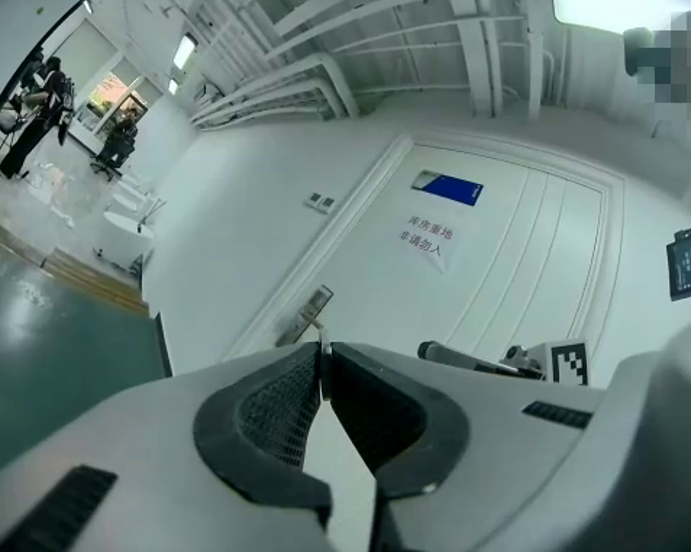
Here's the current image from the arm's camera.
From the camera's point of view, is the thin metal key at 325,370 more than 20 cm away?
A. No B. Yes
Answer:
A
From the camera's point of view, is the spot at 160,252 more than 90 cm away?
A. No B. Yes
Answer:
B
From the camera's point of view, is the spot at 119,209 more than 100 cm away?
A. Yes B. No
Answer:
A
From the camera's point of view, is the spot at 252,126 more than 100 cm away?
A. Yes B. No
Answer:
A
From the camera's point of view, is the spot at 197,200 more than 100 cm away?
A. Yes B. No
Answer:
A
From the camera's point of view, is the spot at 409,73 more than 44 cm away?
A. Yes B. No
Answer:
A
